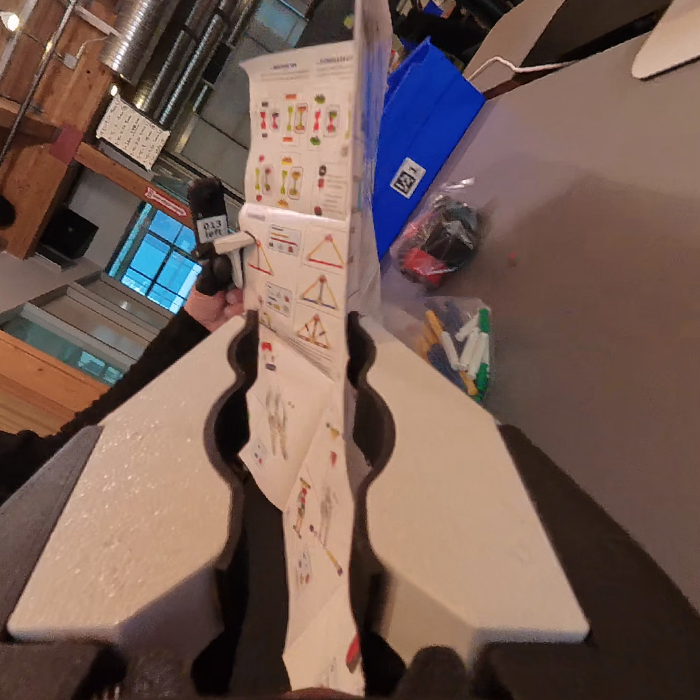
the surface at 612,161 camera range = 14.6 in.
the surface at 25,126 depth (from camera) = 167.8 in.
camera depth of the surface at 159,602 = 2.4 in.
the surface at 655,612 camera distance = 2.7 in.
estimated 3D distance, the surface at 125,467 to the surface at 612,161 = 14.8 in.
depth to the surface at 125,467 = 3.2 in.
